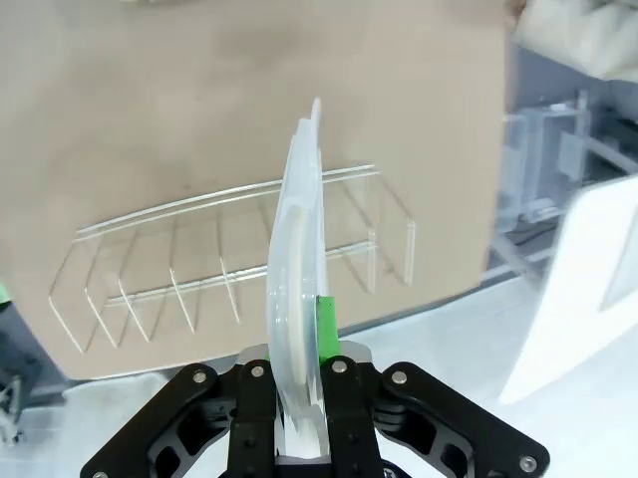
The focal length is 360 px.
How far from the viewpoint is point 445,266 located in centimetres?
41.8

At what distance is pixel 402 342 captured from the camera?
1642 millimetres

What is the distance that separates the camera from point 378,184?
1.133ft

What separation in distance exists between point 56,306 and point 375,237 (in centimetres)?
37.1

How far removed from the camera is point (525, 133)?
1314mm

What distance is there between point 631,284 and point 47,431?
249.8cm

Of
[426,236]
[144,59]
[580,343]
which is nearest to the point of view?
[144,59]

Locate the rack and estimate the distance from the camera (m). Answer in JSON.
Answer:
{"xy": [230, 263], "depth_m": 0.355}

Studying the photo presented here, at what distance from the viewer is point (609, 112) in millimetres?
1326

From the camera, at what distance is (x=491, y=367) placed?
4.792 feet

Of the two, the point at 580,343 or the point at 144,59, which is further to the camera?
the point at 580,343

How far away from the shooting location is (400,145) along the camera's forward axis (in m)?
0.328

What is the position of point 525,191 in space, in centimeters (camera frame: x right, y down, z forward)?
(92.1, -24.3, 145.9)

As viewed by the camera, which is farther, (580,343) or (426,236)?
(580,343)

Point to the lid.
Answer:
[297,270]

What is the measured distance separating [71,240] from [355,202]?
0.290m

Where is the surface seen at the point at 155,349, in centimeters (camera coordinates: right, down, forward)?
(-19.9, 12.3, 38.7)

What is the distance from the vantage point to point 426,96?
308 millimetres

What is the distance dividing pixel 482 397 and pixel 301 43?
1.552 metres
